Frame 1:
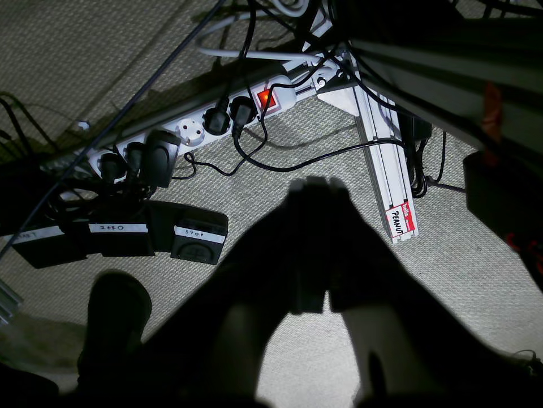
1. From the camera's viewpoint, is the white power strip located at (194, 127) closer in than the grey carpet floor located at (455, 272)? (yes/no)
yes
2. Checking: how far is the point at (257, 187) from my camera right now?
around 0.633 meters
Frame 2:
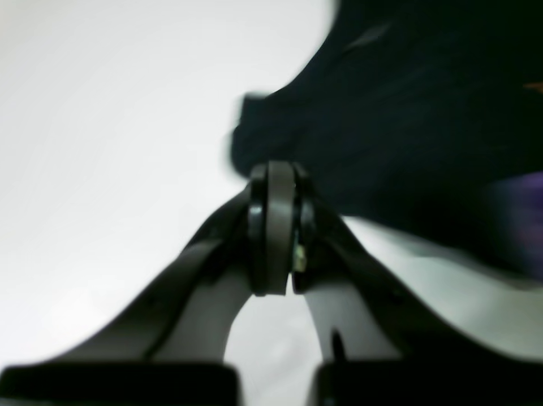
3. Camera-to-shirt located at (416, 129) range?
around 0.249 meters
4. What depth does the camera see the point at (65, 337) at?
around 0.238 meters
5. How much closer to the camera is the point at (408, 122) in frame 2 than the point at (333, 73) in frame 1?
0.213 meters
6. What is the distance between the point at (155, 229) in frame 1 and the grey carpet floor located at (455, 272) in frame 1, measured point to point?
around 0.762 meters
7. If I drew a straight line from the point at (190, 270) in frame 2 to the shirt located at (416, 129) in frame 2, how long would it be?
around 0.236 meters
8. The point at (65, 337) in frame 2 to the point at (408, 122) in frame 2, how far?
around 0.323 meters
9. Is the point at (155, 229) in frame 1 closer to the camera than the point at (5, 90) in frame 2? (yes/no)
no
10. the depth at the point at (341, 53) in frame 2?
around 0.268 meters
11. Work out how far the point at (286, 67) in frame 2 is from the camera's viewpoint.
around 0.270 meters
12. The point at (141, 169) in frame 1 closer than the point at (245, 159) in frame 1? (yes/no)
yes
